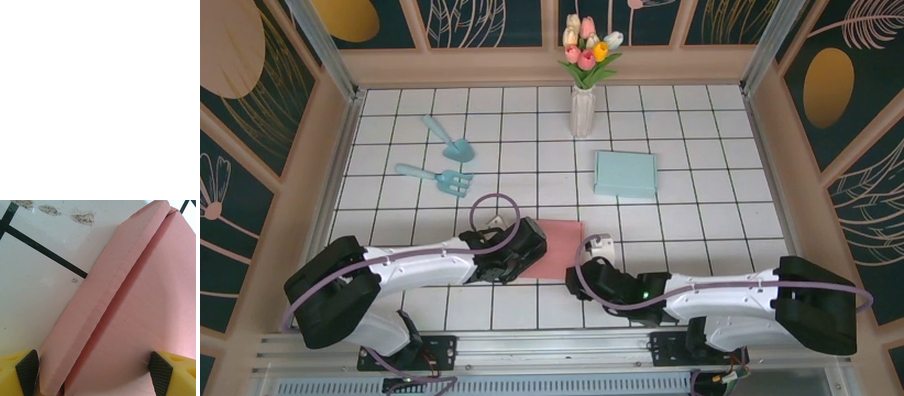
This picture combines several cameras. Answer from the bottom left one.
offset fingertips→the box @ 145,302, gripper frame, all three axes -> right by 2.6 centimeters, up by 3.4 centimeters, forward by 0.5 centimeters
